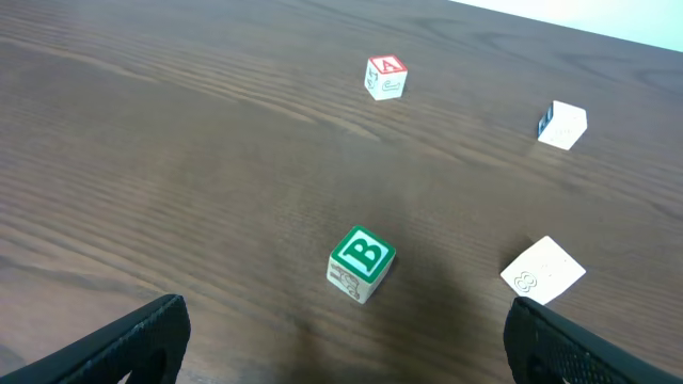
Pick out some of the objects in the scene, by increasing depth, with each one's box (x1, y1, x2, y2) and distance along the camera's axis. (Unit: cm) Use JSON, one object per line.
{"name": "white block", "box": [327, 226, 396, 304], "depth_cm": 20.1}
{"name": "white block", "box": [501, 236, 586, 305], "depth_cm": 21.0}
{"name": "white block", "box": [538, 100, 587, 150], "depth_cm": 31.5}
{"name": "white block", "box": [365, 55, 407, 100], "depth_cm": 32.9}

